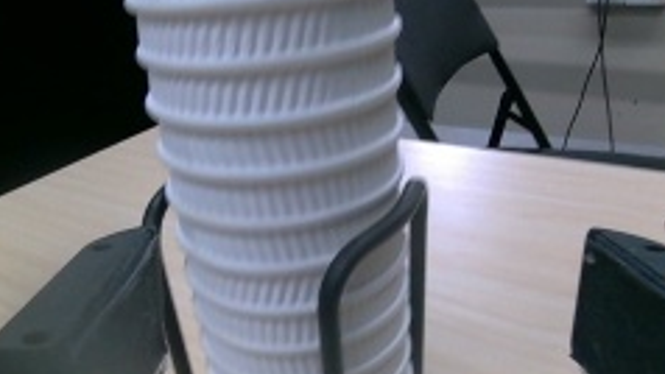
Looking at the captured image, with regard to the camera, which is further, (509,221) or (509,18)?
(509,18)

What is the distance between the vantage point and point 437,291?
0.362 metres

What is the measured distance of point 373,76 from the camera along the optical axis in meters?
0.167

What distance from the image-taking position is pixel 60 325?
0.068 meters

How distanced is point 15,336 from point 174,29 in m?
0.106

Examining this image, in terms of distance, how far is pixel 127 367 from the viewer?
0.080 meters

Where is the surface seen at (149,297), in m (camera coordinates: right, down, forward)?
(-0.027, 0.016, 0.088)

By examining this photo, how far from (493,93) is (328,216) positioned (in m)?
1.606

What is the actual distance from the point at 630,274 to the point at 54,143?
1.461m

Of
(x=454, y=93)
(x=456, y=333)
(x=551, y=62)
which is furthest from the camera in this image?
(x=454, y=93)

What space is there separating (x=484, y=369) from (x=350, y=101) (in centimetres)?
19.0

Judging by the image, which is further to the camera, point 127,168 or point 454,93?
point 454,93

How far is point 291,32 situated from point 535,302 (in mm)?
253

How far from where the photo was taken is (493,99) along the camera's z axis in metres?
1.698

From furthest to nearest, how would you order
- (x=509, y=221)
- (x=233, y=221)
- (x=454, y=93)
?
(x=454, y=93) → (x=509, y=221) → (x=233, y=221)

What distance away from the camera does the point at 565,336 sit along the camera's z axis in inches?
12.44

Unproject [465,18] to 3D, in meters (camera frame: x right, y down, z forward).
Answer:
(0.224, -0.286, 1.058)

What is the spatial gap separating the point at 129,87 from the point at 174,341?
4.647 feet

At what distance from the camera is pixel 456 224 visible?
43.5 centimetres

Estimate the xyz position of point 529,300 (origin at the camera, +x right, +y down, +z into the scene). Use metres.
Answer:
(0.112, 0.065, 0.347)

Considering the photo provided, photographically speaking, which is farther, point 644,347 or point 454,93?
point 454,93

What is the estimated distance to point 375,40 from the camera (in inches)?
6.39

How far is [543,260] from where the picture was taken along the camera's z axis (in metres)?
0.384
